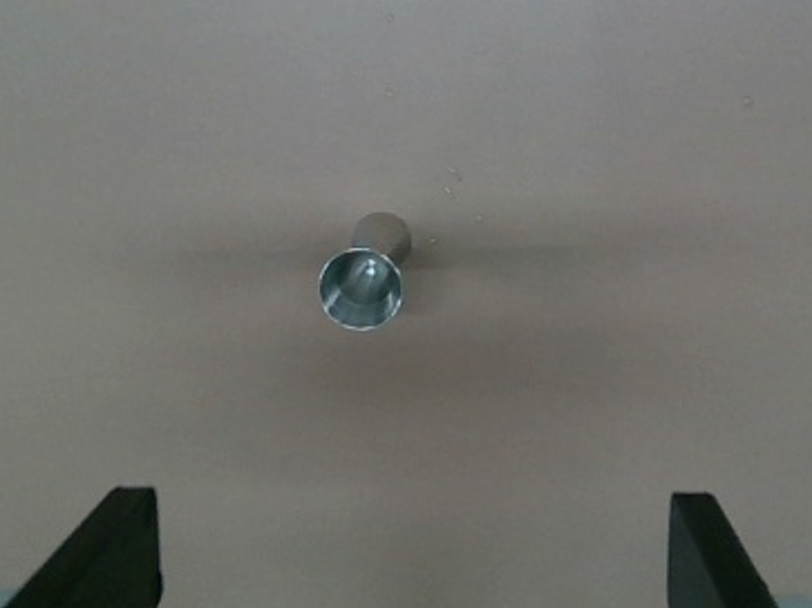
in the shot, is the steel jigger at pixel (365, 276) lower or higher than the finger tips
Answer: higher
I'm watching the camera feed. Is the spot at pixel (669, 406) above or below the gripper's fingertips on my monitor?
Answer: above
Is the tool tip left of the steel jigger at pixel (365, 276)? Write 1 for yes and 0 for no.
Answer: 0
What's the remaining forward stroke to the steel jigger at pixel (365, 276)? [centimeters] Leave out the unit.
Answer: 34.2
